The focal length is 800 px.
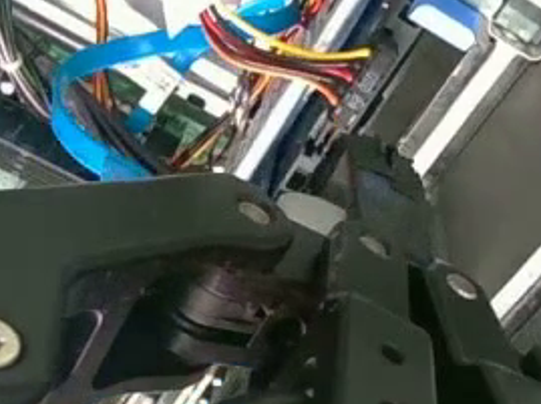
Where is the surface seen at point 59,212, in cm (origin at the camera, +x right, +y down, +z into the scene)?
(-2.4, 0.1, 9.2)

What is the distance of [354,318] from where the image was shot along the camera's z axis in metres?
0.092

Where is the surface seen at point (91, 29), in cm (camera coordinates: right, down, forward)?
(-7.9, -7.7, 36.2)

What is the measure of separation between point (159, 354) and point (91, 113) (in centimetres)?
21.2

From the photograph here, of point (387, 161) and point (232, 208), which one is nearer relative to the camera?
point (232, 208)

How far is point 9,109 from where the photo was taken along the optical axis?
36.3 centimetres

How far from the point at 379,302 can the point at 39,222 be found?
1.75 inches

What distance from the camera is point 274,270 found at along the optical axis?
0.369 feet

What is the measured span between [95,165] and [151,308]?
0.091 meters

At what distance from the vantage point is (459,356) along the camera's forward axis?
107 mm

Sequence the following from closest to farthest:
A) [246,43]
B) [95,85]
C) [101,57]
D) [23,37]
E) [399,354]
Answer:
[399,354] < [246,43] < [101,57] < [23,37] < [95,85]

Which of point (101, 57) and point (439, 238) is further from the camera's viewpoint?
point (101, 57)

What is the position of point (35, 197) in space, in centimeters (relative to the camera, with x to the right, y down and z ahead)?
(-2.7, 0.0, 9.2)

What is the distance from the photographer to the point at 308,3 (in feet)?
0.847

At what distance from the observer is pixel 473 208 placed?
32.2 cm

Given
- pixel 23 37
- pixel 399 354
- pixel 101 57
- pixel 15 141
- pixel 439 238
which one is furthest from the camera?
pixel 15 141

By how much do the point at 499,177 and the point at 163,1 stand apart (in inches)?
6.49

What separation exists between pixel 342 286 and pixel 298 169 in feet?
0.394

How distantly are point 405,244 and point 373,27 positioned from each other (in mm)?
91

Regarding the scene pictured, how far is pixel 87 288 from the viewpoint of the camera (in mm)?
90

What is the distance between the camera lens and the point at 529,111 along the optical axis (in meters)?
0.316

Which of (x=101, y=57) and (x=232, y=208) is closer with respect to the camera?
(x=232, y=208)

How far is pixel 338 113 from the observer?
20.2cm
